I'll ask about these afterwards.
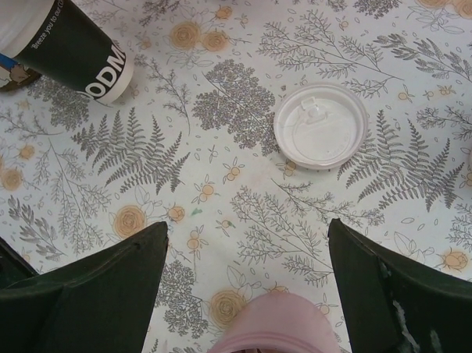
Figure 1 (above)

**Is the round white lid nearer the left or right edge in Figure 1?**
right

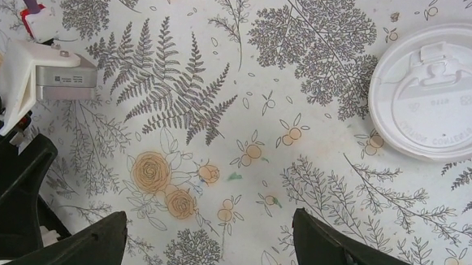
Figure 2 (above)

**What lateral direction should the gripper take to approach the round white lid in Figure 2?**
right

